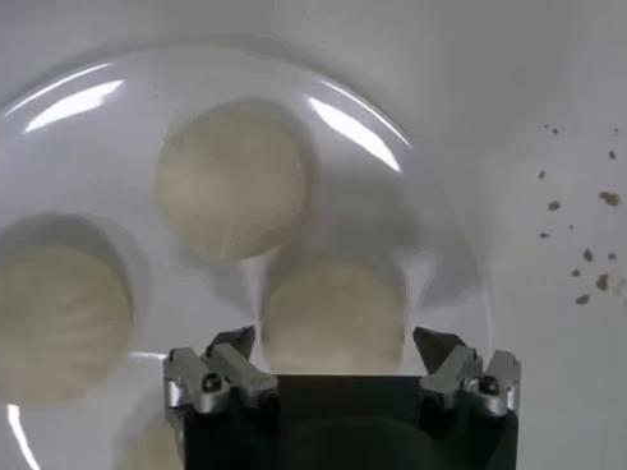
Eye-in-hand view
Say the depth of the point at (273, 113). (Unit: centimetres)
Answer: 23.4
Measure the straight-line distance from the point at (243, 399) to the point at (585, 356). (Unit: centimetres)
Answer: 23.9
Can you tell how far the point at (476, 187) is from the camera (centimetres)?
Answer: 26.7
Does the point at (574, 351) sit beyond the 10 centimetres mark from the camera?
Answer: yes
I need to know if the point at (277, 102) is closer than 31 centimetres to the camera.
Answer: yes
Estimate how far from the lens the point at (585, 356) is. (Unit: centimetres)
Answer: 27.2
